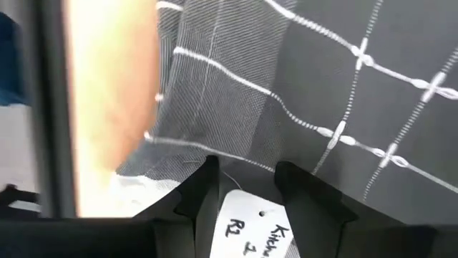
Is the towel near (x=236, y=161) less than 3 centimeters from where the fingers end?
Yes.
